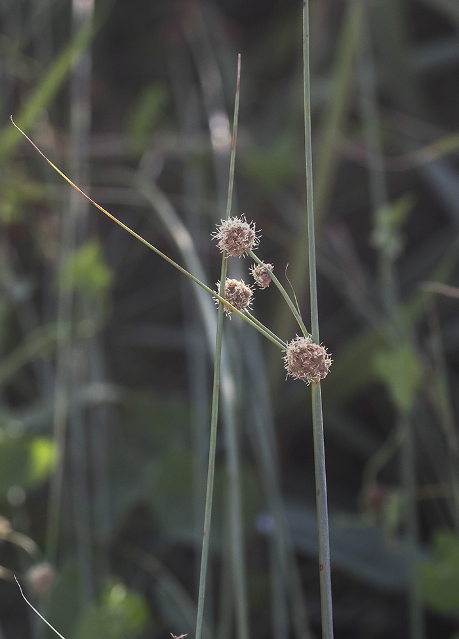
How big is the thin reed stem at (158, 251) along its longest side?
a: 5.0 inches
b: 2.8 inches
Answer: b
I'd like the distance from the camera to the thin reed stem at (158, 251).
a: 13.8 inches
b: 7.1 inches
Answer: b
